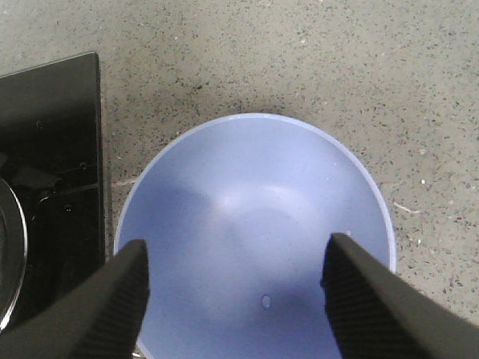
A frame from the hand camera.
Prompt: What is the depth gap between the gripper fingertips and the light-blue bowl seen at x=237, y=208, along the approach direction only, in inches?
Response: approximately 6.0 inches

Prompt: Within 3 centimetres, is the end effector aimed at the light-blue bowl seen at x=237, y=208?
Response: no

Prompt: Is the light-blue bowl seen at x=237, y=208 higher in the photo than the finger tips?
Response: yes

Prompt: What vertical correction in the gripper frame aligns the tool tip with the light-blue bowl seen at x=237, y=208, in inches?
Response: down: 2.4 inches

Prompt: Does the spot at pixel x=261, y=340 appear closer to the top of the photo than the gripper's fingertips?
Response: no

